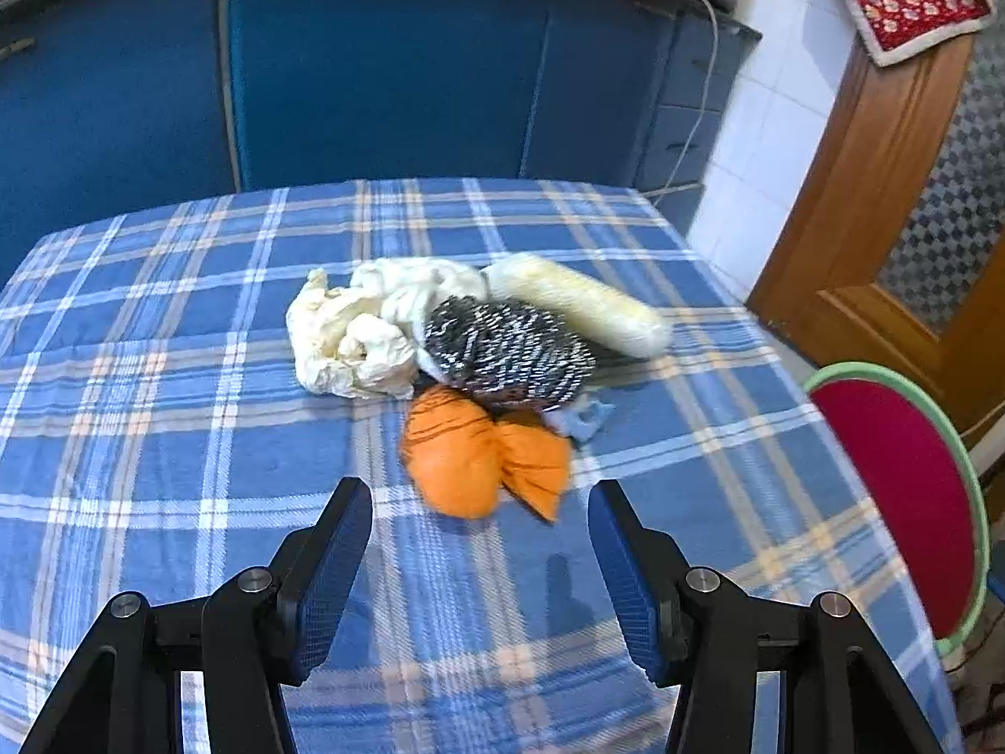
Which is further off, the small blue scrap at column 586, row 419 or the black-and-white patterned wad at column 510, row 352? small blue scrap
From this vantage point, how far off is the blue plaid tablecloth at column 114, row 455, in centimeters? 16.0
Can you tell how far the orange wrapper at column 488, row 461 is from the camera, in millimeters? 163
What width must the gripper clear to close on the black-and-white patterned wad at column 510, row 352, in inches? 1.6
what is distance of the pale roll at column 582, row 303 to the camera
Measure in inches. 7.3
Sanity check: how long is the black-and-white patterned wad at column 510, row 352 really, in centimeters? 6.4
